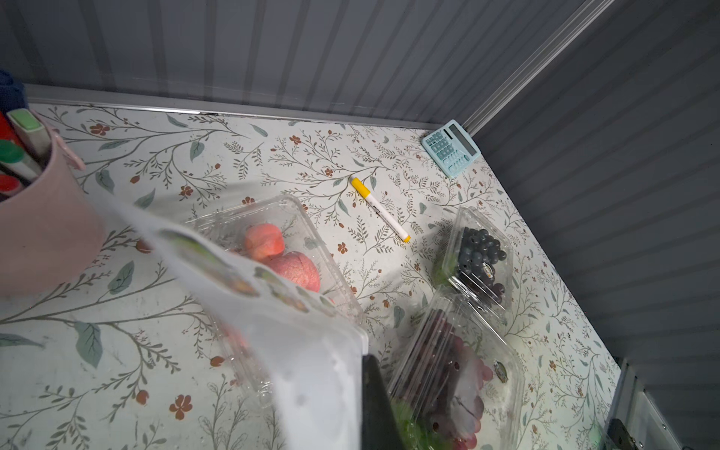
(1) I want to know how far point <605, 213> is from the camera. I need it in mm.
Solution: 635 millimetres
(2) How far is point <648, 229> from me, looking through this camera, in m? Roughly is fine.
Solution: 0.58 metres
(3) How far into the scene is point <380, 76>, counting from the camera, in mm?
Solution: 517 millimetres
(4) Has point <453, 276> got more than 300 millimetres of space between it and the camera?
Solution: Yes
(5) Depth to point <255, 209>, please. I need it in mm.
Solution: 337 millimetres
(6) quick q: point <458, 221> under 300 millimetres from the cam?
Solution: No
